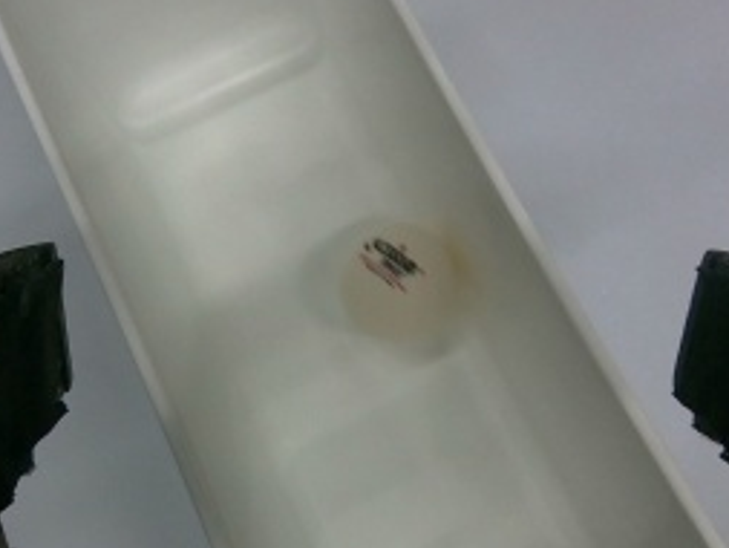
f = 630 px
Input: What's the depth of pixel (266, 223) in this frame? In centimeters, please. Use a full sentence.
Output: From the viewpoint of this photo, pixel (266, 223) is 24.1cm away.
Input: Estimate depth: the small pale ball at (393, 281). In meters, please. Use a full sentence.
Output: Along the camera's viewing axis, the small pale ball at (393, 281) is 0.237m out.
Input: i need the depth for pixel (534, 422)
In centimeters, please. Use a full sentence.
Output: The distance between the lens and pixel (534, 422) is 22.8cm.
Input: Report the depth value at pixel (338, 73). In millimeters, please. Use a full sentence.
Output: The camera is separated from pixel (338, 73) by 247mm.
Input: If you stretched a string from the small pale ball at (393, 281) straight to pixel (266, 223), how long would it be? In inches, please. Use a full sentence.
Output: Between the small pale ball at (393, 281) and pixel (266, 223), the distance is 2.1in.
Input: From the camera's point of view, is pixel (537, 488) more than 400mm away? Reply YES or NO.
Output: NO
